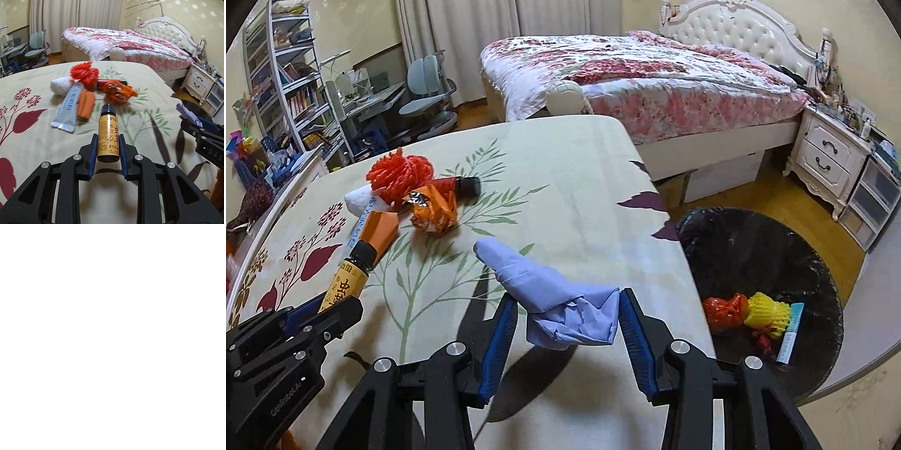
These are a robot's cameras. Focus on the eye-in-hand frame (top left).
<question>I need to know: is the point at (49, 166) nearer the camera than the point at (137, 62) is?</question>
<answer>Yes.</answer>
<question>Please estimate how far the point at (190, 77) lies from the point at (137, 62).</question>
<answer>~139.5 centimeters.</answer>
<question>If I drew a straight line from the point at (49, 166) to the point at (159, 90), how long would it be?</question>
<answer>~29.9 centimeters.</answer>
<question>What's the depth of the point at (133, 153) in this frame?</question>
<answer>~8.4 centimeters.</answer>
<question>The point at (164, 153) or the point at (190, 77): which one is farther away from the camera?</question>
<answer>The point at (190, 77).</answer>
